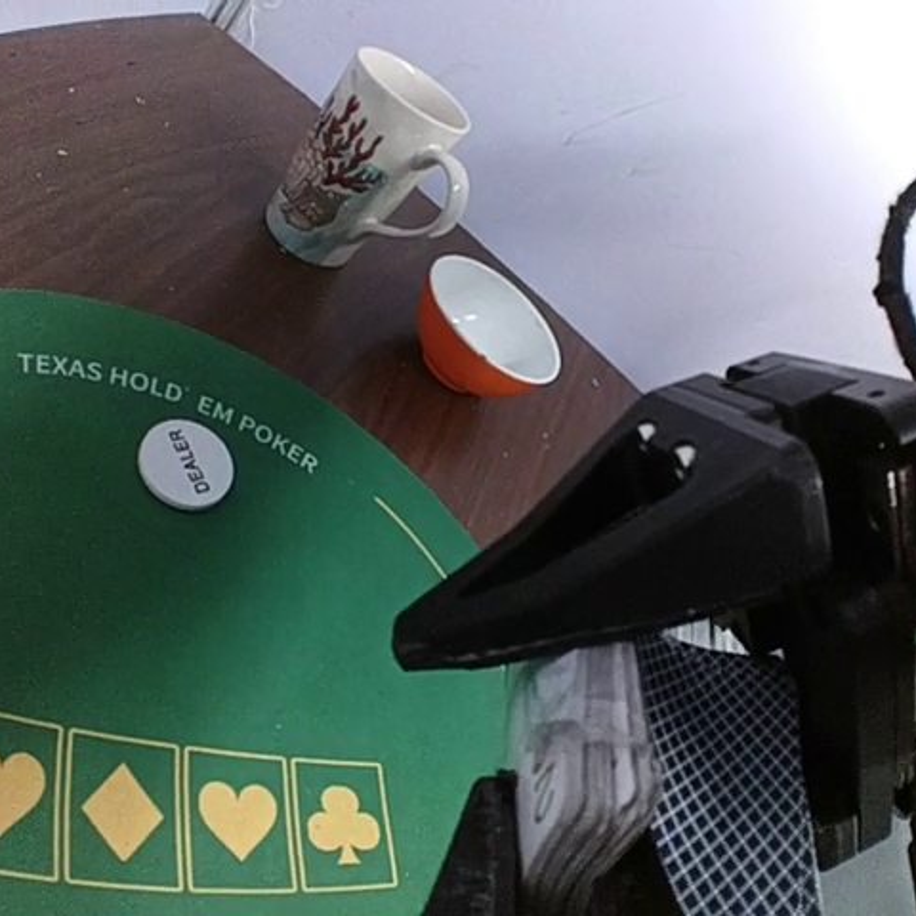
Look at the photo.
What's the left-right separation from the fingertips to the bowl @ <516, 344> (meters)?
It's 0.03 meters to the left.

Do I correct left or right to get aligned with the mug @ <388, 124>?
Easy: left.

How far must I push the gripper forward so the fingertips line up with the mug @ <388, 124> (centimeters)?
33 centimeters.

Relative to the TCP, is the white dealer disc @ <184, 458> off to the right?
No.

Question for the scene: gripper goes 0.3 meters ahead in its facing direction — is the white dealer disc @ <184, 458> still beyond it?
No.

